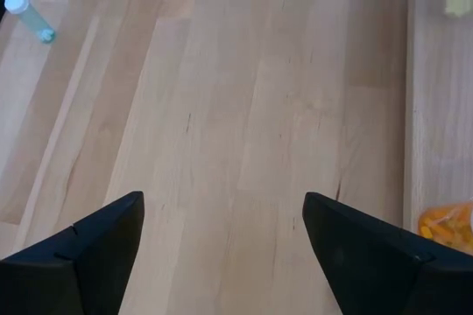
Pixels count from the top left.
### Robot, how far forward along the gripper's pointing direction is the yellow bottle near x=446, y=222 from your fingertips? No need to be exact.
0.09 metres.

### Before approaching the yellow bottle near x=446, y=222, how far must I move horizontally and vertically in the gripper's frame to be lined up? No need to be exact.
0.18 metres to the right, 0.06 metres down.

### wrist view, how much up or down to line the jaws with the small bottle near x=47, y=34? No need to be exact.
0.09 metres up.

